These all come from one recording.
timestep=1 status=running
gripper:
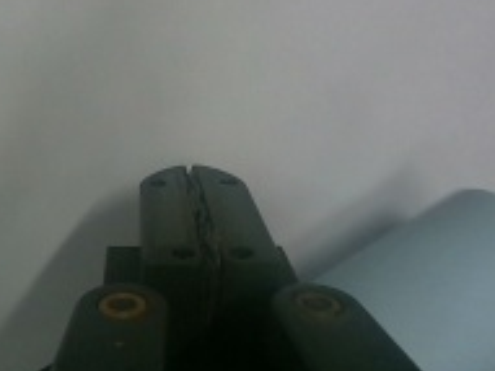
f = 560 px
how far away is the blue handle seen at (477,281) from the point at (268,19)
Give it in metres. 0.068
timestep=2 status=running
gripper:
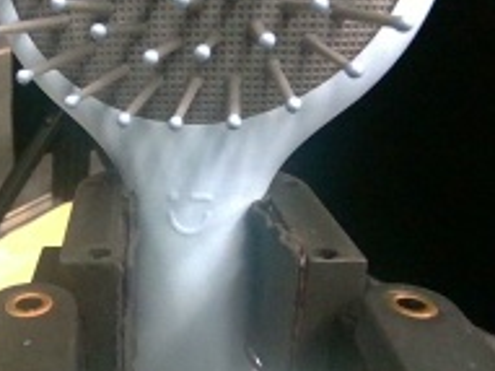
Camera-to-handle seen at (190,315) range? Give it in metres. 0.092
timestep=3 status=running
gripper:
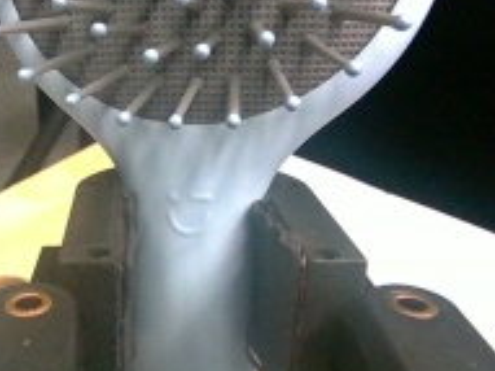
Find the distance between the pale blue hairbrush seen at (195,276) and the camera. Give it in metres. 0.092
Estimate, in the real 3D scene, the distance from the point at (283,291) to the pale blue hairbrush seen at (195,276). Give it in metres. 0.016
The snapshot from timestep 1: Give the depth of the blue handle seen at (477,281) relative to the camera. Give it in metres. 0.115
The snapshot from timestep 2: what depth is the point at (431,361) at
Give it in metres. 0.065
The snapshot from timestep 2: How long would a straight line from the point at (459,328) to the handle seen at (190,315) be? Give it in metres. 0.040
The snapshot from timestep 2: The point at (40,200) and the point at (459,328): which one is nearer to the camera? point at (459,328)
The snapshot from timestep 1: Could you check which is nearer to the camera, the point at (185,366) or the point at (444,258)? point at (185,366)
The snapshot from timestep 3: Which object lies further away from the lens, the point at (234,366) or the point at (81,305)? point at (234,366)
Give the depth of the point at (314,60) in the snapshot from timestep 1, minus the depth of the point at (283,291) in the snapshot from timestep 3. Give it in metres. 0.047
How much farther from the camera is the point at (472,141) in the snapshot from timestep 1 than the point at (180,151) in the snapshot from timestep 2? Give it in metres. 0.052
